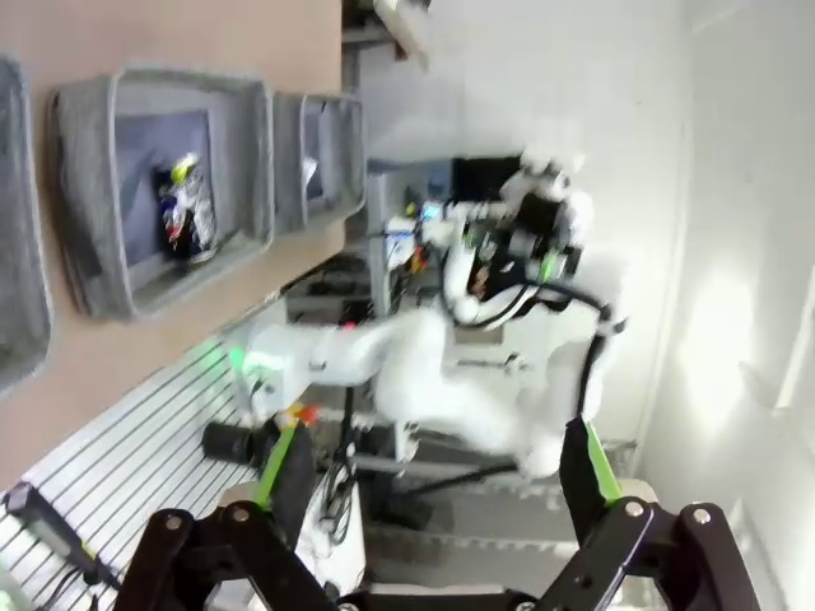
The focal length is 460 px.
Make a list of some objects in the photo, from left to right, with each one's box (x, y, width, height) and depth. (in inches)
1. gray plastic bin: [52, 69, 222, 251], 10.9 in
2. shiny snack bag: [154, 153, 62, 110], 17.7 in
3. gray plastic bin: [274, 93, 91, 140], 34.7 in

